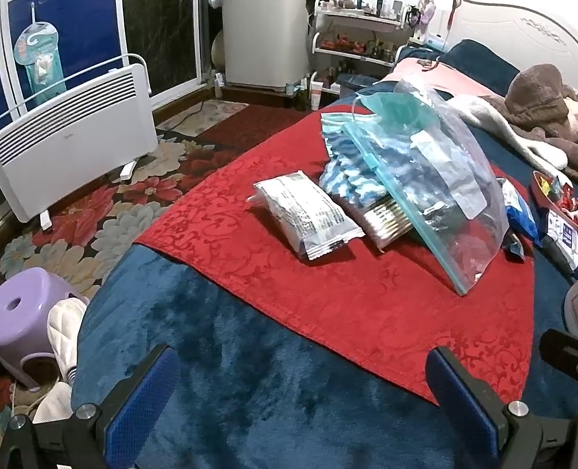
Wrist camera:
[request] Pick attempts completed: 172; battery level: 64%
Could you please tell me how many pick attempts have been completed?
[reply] 172 pick attempts have been completed.
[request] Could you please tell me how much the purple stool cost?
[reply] Can't tell from the photo.
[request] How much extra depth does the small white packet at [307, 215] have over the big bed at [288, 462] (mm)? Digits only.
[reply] 89
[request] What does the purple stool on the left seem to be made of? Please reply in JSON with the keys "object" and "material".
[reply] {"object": "purple stool", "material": "plastic"}
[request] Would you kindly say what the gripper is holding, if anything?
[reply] Nothing.
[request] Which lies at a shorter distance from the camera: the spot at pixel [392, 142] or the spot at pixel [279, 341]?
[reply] spot at pixel [279, 341]
